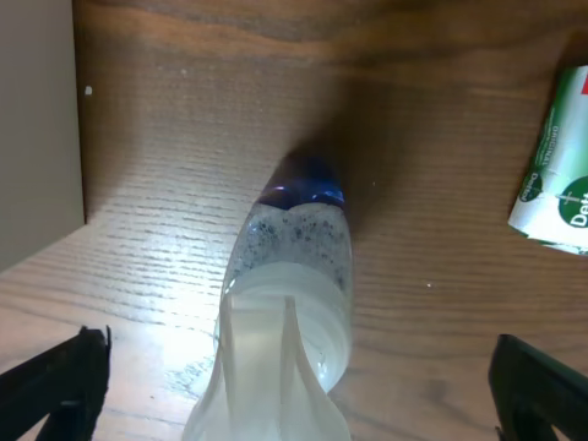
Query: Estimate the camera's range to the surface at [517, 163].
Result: approx. 0.219 m
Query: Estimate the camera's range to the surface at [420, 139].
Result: approx. 0.218 m
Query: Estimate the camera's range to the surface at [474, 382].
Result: approx. 0.261 m
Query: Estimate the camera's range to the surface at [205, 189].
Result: approx. 0.233 m
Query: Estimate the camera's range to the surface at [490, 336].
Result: approx. 0.251 m
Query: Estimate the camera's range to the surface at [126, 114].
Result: approx. 0.223 m
